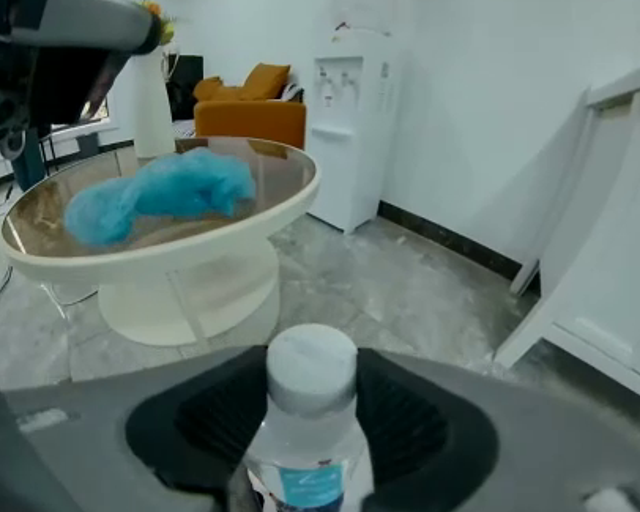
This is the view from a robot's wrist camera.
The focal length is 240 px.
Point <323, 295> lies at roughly 32.0 in from the camera.
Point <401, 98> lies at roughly 36.9 in from the camera.
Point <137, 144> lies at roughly 16.2 in from the camera.
